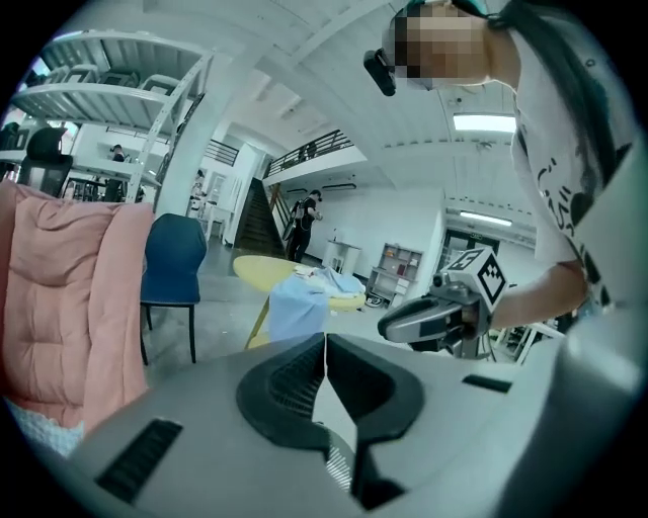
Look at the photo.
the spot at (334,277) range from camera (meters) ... 0.61
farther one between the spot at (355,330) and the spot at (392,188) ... spot at (392,188)
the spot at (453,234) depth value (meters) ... 4.42
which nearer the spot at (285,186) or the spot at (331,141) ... spot at (331,141)
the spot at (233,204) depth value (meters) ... 3.23
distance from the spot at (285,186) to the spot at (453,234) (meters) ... 6.44
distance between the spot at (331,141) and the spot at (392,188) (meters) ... 2.30
